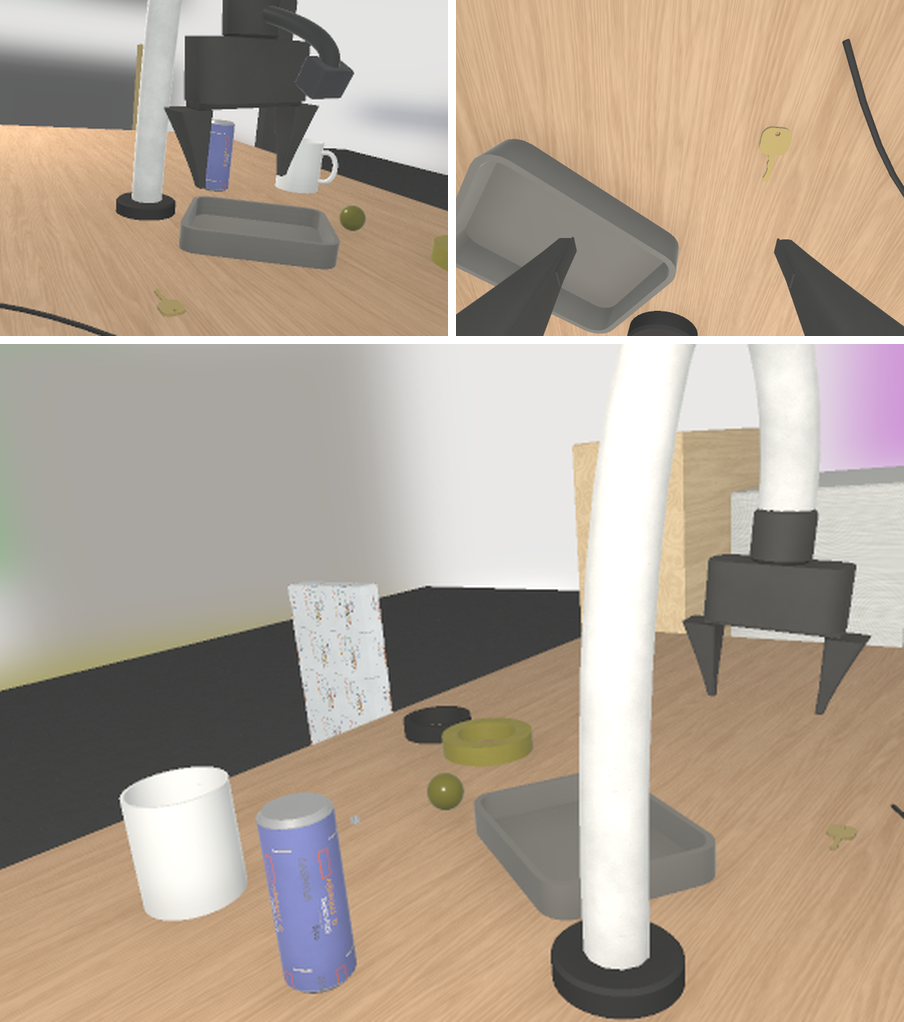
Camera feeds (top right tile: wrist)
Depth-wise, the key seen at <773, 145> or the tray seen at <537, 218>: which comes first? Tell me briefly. Going with the key.
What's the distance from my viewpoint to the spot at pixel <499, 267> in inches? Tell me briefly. Depth: 12 inches.
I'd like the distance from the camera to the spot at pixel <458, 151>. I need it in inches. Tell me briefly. Maybe 10 inches.
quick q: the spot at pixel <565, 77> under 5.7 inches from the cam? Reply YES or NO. NO
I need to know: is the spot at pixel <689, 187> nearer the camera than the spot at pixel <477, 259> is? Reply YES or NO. YES
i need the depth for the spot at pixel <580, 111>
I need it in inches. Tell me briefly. Close to 9 inches.
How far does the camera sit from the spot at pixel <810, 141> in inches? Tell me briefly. It's roughly 8 inches from the lens.
